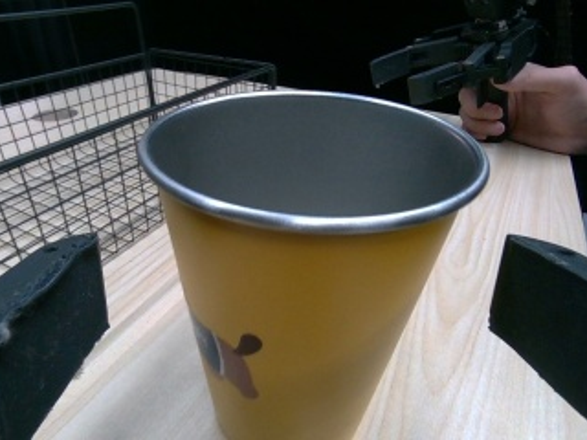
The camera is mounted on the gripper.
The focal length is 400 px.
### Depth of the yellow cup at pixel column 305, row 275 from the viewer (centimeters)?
7.8 centimetres

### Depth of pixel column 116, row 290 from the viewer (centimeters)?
20.9 centimetres

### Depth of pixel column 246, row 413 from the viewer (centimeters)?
12.0 centimetres

